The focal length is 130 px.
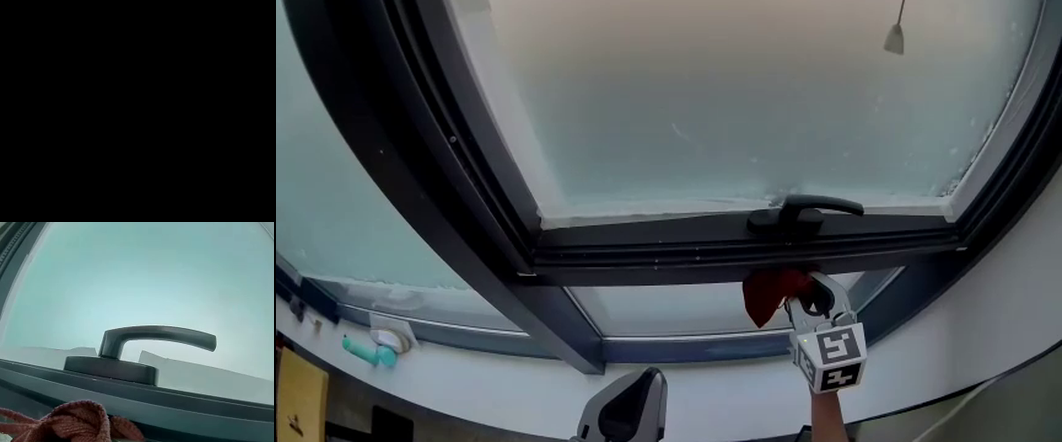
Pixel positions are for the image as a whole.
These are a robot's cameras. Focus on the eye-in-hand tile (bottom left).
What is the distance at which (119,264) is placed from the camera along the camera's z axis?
0.860 feet

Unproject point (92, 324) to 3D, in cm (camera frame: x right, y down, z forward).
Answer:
(-7.1, -1.5, 21.2)

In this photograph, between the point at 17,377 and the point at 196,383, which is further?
the point at 196,383

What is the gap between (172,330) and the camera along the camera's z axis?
148 millimetres

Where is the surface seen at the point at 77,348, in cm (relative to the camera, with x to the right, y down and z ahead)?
(-9.0, 2.2, 19.1)

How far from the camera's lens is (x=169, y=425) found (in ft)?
0.262

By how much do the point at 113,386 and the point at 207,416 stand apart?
0.080 m

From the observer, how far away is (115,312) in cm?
21.6

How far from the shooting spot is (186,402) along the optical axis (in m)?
0.102

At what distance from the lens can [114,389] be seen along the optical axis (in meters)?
0.110

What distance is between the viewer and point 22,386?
97 millimetres

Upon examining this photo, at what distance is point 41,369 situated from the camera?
5.01 inches

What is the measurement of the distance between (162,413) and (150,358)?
97mm

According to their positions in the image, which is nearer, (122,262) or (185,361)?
(185,361)

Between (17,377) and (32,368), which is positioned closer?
(17,377)

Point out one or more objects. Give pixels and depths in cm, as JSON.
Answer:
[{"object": "cloth", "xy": [79, 423], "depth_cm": 6.6}]

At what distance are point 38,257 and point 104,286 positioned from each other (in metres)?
0.314

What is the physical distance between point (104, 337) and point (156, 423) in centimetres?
11.3
